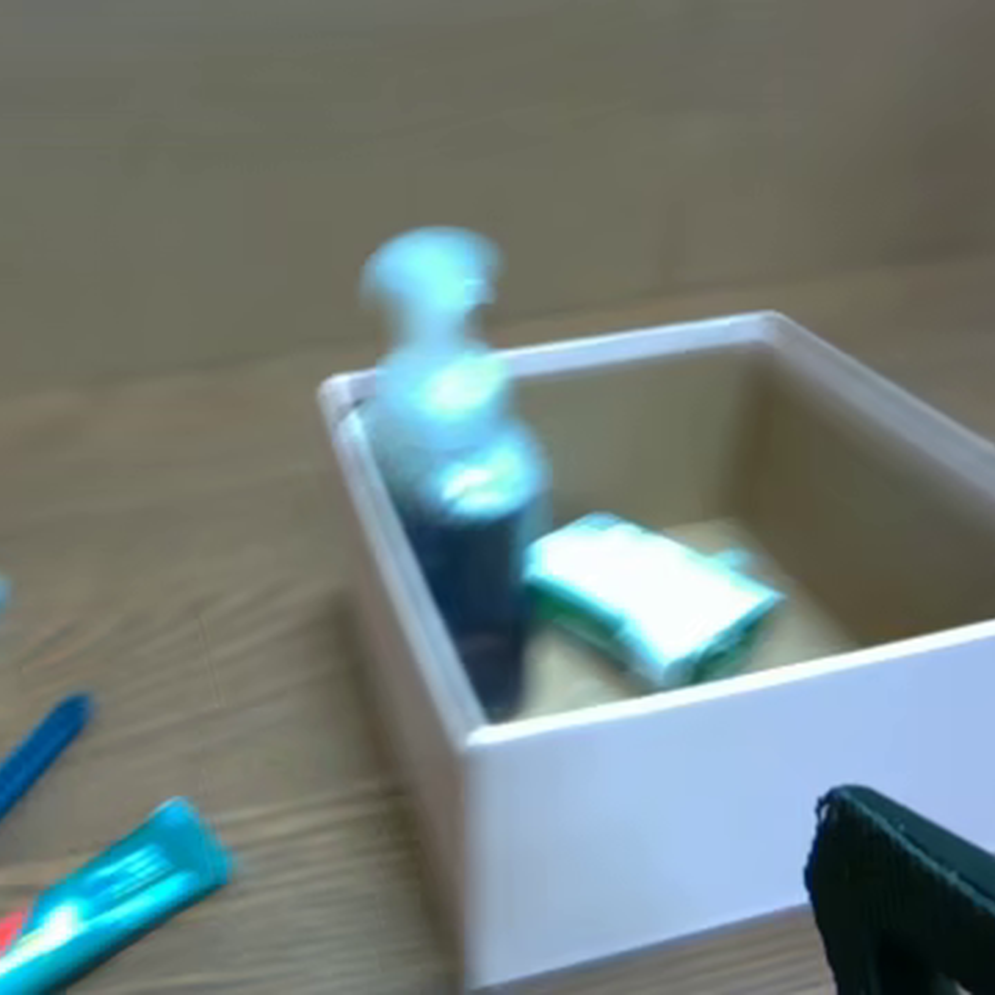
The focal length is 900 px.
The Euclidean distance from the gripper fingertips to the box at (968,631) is 18.3 cm.
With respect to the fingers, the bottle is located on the right.
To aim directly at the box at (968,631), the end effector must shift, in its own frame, down.
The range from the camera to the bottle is 27.7 cm.
